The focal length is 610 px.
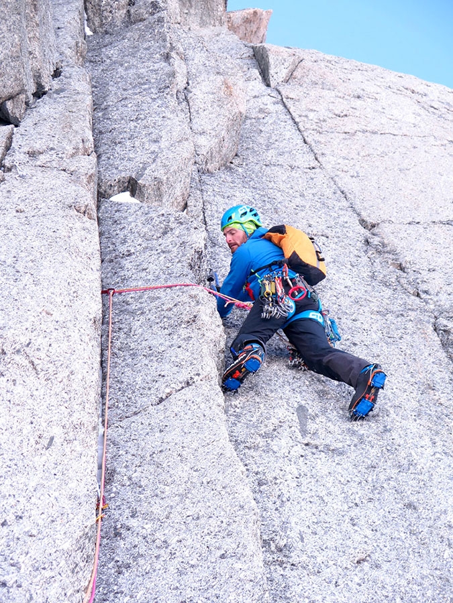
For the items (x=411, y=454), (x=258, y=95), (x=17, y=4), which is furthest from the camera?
(x=258, y=95)

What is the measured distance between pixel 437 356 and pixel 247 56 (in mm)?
6574

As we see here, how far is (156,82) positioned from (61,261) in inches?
157

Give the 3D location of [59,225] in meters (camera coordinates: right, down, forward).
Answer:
(-1.16, -0.53, 4.23)

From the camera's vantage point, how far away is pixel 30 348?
3.17 meters

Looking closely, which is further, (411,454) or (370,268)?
(370,268)

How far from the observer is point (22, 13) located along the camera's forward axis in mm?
5496

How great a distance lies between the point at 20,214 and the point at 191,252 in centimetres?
131

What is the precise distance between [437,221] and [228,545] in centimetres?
505

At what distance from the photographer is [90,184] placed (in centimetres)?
500

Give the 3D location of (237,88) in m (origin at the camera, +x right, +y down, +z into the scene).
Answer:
(0.14, -2.79, 7.95)

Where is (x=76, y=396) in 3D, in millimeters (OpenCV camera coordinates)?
(-785, 496, 3176)

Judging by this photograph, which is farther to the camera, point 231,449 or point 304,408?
point 304,408

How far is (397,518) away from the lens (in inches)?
143

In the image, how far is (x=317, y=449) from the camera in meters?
3.95

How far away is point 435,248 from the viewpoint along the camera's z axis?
6.44 metres

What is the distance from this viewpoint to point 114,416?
364 cm

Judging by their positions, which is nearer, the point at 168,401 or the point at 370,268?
the point at 168,401

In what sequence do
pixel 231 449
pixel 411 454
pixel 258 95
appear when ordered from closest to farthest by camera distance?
pixel 231 449, pixel 411 454, pixel 258 95

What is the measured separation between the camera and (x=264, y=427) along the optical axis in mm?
3992

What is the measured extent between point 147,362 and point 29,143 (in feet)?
7.77

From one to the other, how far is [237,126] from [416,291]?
3.20 meters

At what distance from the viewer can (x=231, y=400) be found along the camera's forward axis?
4.17 m
